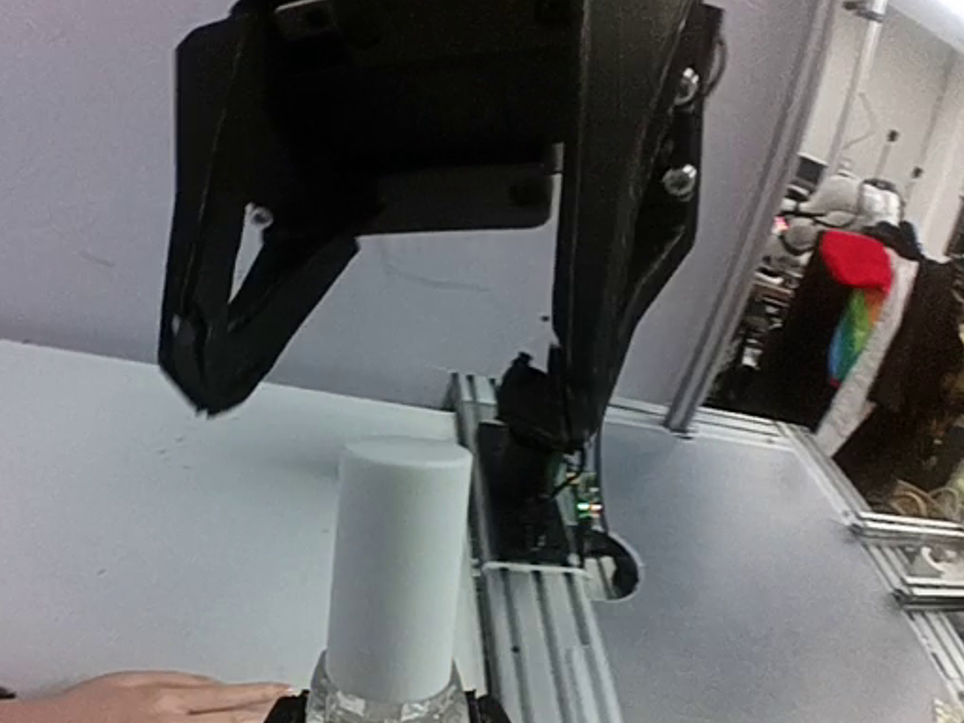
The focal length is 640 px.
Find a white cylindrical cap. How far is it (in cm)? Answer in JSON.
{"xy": [401, 509], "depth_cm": 6.6}
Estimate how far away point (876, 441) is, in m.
1.185
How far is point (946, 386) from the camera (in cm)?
109.4
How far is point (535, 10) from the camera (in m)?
0.105
